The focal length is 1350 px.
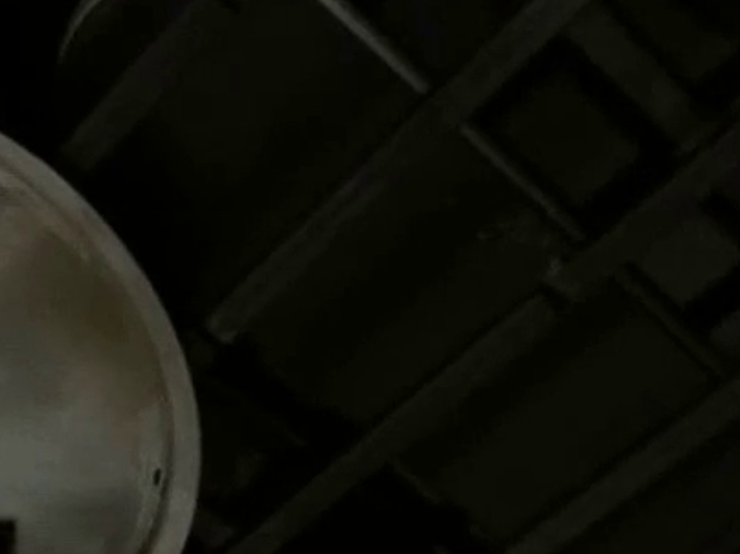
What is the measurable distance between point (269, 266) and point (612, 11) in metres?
0.088

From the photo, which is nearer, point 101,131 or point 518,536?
point 101,131

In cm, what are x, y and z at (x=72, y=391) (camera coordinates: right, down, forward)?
(-7.0, 2.7, 30.9)

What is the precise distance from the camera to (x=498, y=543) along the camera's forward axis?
359mm

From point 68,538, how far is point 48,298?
7.2 centimetres

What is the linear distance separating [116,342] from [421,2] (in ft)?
0.324

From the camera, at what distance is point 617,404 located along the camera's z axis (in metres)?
0.349

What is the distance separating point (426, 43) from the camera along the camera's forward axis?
297 millimetres

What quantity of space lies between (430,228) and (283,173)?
0.127ft

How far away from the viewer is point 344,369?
333 mm

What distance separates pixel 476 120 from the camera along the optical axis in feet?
1.014

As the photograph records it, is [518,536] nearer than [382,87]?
No

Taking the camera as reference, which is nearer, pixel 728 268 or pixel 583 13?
pixel 583 13

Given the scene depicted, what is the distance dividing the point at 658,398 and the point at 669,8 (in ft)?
0.323

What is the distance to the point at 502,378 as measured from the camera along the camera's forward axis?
342mm

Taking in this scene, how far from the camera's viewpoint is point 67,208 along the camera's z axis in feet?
0.931

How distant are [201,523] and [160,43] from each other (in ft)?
0.417

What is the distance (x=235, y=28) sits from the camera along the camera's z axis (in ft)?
0.940

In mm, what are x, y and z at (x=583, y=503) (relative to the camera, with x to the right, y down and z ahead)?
(52, 57, 348)

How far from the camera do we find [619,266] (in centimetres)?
31.3

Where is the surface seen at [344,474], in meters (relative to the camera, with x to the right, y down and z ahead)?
(-0.007, 0.049, 0.337)
